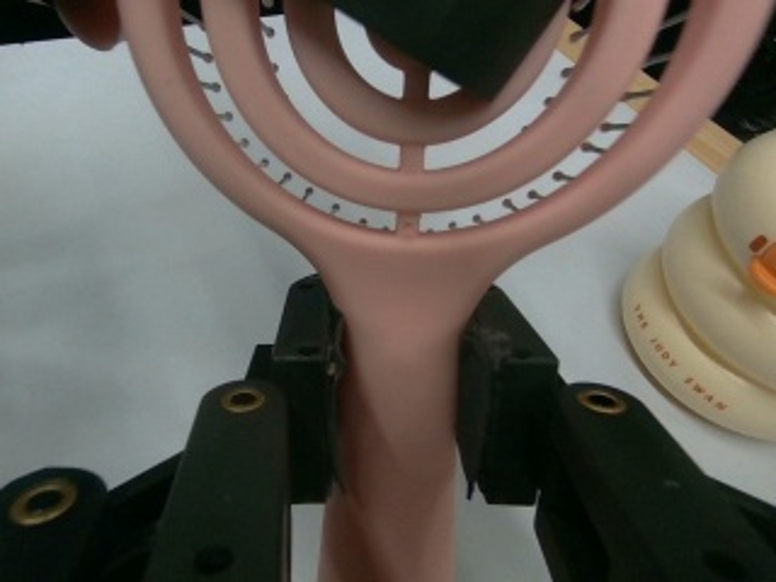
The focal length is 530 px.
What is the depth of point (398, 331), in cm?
7.6
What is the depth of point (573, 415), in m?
0.07
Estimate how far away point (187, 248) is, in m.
0.25
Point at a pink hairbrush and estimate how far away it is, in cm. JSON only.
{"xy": [408, 275], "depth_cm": 7.2}
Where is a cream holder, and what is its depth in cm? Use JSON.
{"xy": [738, 311], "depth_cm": 19.1}
